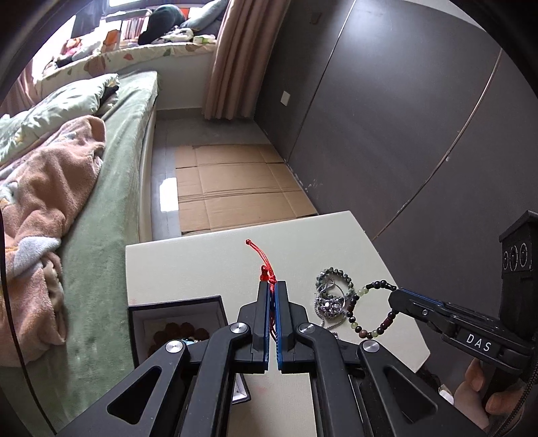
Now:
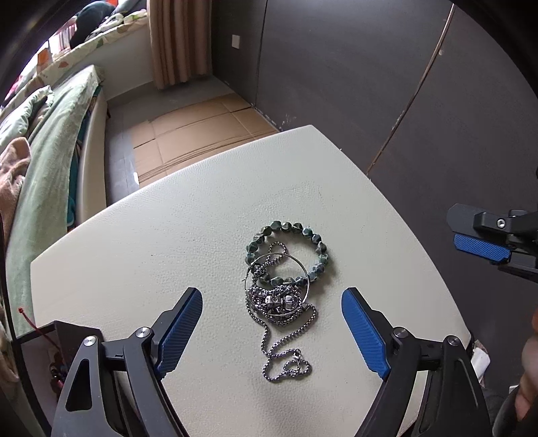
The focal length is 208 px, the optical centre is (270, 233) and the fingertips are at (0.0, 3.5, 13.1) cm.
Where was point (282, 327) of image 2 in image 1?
[330, 320]
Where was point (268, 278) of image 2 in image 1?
[326, 294]
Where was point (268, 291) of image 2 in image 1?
[327, 300]
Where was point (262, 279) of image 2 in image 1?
[323, 294]
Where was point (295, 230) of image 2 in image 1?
[339, 273]
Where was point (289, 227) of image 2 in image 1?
[337, 271]
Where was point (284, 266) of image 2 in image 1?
[333, 290]
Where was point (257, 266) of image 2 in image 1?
[322, 287]
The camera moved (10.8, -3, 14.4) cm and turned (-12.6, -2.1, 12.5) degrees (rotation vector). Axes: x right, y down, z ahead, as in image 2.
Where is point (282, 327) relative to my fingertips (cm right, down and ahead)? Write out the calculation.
Match in image 1: (330, 320)
Lens distortion: too large to triangulate
Depth by eye ≈ 14.7 cm
Right of the camera ≈ 1.0 cm
Down from the camera ≈ 7.1 cm
Offset = (right, down, depth) − fingertips = (1.0, 7.1, 14.7) − (0.0, 3.5, 13.1) = (1.0, 3.6, 1.6) cm
If I closed now, would that point be between the fingertips? no
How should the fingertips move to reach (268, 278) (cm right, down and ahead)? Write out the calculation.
Match in image 1: (326, 294)
Lens distortion: too large to triangulate
Depth by eye ≈ 15.7 cm
Right of the camera = (x − centre x) × depth ÷ focal length = (268 − 270) × 15.7 ÷ 208 = -0.2 cm
Down from the camera = (y − centre y) × depth ÷ focal length = (278 − 233) × 15.7 ÷ 208 = 3.4 cm
Offset = (right, down, depth) − fingertips = (-0.2, 3.4, 15.7) − (0.0, 3.5, 13.1) = (-0.2, -0.1, 2.6) cm
If I closed now, would that point be between the fingertips? no
